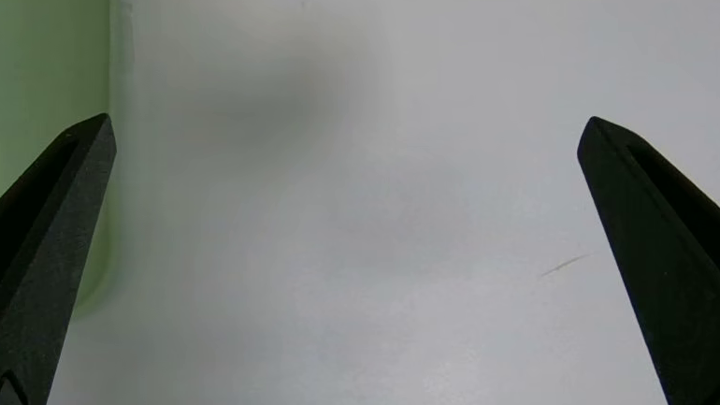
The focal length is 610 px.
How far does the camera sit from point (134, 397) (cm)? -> approx. 26.5 centimetres
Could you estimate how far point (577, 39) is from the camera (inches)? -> approx. 11.2 inches
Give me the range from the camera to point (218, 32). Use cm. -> approx. 26.4 centimetres
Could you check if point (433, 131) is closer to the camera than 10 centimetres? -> no
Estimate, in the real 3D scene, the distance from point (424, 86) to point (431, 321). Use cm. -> approx. 10.5 centimetres
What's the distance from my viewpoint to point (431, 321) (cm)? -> approx. 28.0 centimetres
